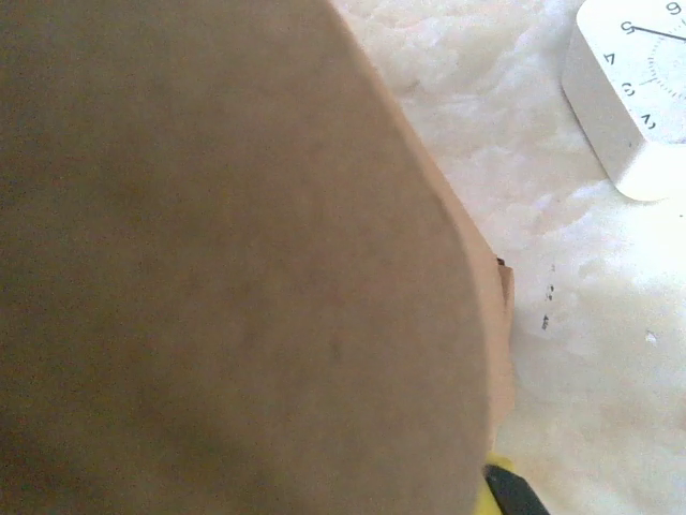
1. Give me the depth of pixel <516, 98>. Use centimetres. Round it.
22 cm
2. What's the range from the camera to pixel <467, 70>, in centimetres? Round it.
24 cm
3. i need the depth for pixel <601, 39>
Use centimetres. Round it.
17 cm
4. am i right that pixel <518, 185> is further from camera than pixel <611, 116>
Yes
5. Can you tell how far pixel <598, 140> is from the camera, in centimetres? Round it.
19 cm
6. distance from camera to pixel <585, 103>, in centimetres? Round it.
19 cm
